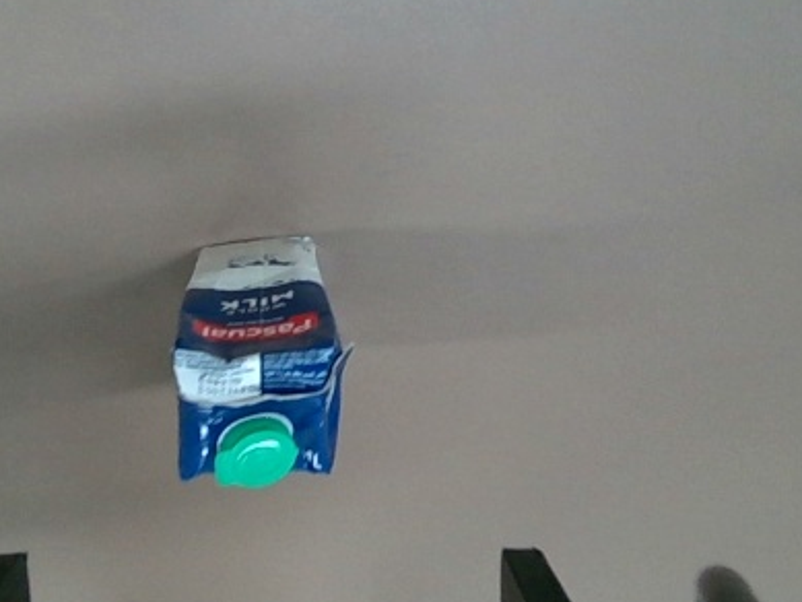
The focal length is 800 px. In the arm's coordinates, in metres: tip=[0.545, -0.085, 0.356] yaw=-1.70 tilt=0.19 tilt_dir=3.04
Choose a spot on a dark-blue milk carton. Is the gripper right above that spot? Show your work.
Dark-blue milk carton: at (260, 357)
Spot straight below the gripper: (291, 198)
Offset right in the image ≈ -0.010 m
Offset up in the image ≈ -0.023 m
Image right, in the arm's axes = (cos(yaw), sin(yaw)) = (cos(-1.70), sin(-1.70)) = (-0.129, -0.992)
Image up, in the arm's axes = (-sin(yaw), cos(yaw)) = (0.992, -0.129)
Move = offset right × image right + offset up × image up = -0.010 × (-0.129, -0.992) + (-0.023) × (0.992, -0.129) = (-0.022, 0.013) m
New position = tip + move = (0.545, -0.085) + (-0.022, 0.013) = (0.523, -0.072) m
Length of the move = √((-0.022)² + 0.013²) = 0.026 m
Lined up (within 0.02 m)? 0.026 ≥ 0.02, so no
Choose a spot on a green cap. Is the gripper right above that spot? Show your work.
Green cap: at (256, 446)
Spot straight below the gripper: (291, 198)
Offset right in the image ≈ -0.012 m
Offset up in the image ≈ -0.060 m
Image right, in the arm's axes = (cos(yaw), sin(yaw)) = (cos(-1.70), sin(-1.70)) = (-0.129, -0.992)
Image up, in the arm's axes = (-sin(yaw), cos(yaw)) = (0.992, -0.129)
Move = offset right × image right + offset up × image up = -0.012 × (-0.129, -0.992) + (-0.060) × (0.992, -0.129) = (-0.058, 0.020) m
New position = tip + move = (0.545, -0.085) + (-0.058, 0.020) = (0.487, -0.065) m
Length of the move = √((-0.058)² + 0.020²) = 0.061 m
Lined up (within 0.02 m)? 0.061 ≥ 0.02, so no
